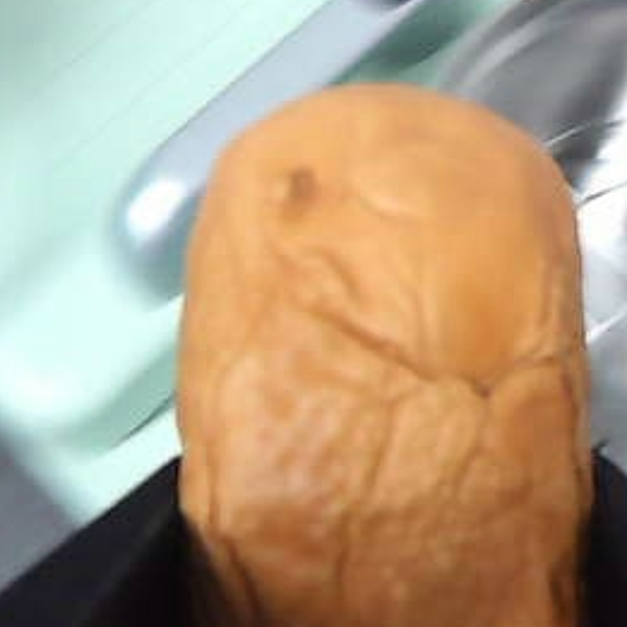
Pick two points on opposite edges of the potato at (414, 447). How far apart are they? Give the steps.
Physical span ≈ 4.2 cm
Edge pixels: (183, 450), (589, 446)
Apparent span = √((589 - 183)² + (450 - 446)²) = 406 px
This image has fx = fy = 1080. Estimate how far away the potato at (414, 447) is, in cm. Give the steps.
Depth = focal length × physical span / apparent span = 1080 × 4.2 / 406 = 11.2 cm
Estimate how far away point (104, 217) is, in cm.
34.0
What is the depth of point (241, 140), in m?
0.127
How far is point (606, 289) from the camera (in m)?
0.346
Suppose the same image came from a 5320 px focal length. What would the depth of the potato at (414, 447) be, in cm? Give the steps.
Depth = focal length × physical span / apparent span = 5320 × 4.2 / 406 = 55.0 cm
